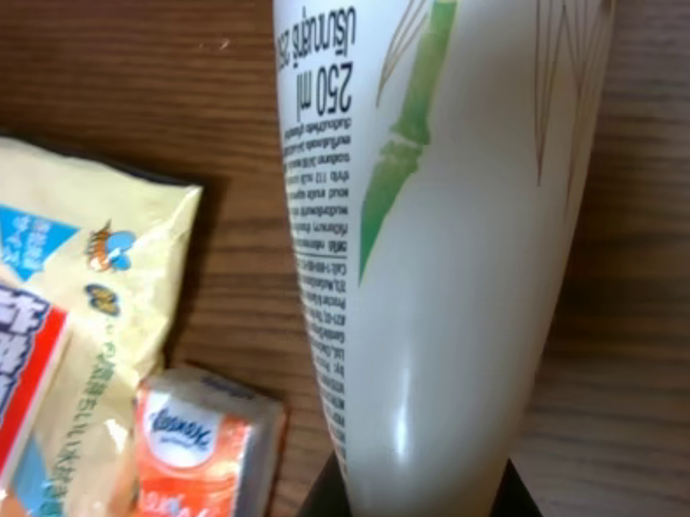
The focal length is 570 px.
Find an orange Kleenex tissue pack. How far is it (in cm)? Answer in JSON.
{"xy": [207, 421], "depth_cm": 20.0}
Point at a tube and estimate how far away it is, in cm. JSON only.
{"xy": [444, 42], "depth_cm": 5.7}
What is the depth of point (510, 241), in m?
0.061
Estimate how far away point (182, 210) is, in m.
0.200
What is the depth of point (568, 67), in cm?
6.2
